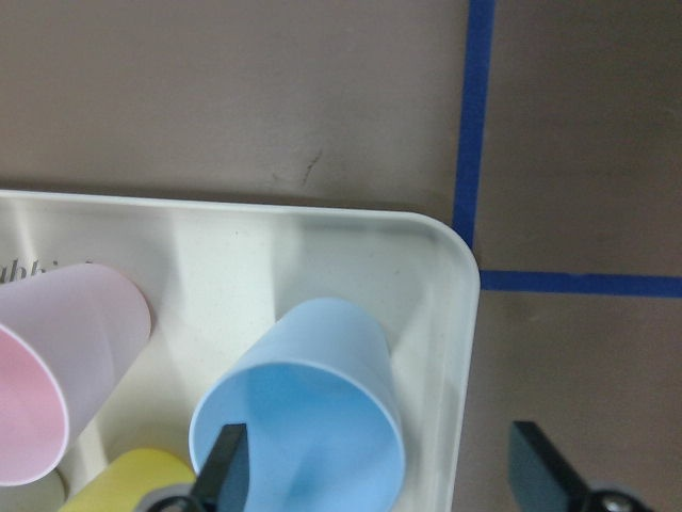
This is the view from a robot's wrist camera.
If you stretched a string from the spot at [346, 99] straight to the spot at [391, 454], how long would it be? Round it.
roughly 14 centimeters
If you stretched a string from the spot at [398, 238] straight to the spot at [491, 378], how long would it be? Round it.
roughly 9 centimeters
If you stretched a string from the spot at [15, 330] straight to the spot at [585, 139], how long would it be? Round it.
roughly 23 centimeters
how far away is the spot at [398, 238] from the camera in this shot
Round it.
Depth: 23 centimeters.
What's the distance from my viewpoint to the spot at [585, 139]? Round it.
The depth is 21 centimeters.
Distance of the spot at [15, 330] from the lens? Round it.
Somewhere near 17 centimeters.
